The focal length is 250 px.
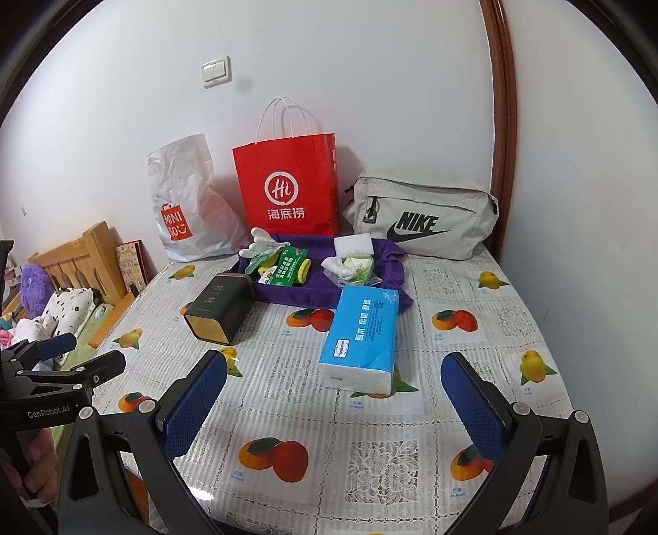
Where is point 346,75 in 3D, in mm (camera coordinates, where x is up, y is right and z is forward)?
(534, 32, 504)

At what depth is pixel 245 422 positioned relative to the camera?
0.28m

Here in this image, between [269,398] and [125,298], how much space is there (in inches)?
38.00

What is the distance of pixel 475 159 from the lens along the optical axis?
0.60m

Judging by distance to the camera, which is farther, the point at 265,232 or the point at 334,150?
the point at 334,150

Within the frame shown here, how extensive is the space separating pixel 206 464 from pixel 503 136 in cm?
94.4

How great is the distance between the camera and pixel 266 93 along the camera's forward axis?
0.53m

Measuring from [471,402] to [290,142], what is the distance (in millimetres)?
570

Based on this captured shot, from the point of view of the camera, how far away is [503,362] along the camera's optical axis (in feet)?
1.01

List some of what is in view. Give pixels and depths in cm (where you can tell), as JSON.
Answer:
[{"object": "purple cloth", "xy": [329, 289]}, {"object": "blue tissue pack", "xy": [362, 335], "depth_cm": 31.2}, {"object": "dark tin box", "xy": [218, 308], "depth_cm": 36.9}, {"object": "green packet", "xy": [285, 268], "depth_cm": 50.8}]

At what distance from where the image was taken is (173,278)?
56.6cm

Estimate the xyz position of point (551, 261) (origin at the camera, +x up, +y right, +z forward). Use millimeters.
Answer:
(46, 523, 443)

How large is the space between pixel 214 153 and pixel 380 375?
728 millimetres

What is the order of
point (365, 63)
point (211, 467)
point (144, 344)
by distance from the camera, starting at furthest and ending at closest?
point (365, 63) → point (144, 344) → point (211, 467)

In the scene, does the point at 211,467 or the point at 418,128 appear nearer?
the point at 211,467

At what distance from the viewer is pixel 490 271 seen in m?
0.51

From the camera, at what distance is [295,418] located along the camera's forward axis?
0.28 metres

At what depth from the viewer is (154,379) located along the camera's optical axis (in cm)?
31.7
